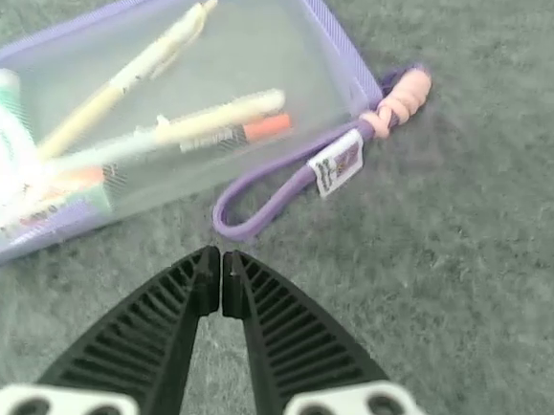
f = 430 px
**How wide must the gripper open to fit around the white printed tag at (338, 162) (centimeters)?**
2.8 cm

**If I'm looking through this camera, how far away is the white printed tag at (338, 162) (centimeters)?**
21.2 cm

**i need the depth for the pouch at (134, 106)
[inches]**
9.6 in

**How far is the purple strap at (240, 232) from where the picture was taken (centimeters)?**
21.3 cm

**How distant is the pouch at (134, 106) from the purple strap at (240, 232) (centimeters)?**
9.7 cm

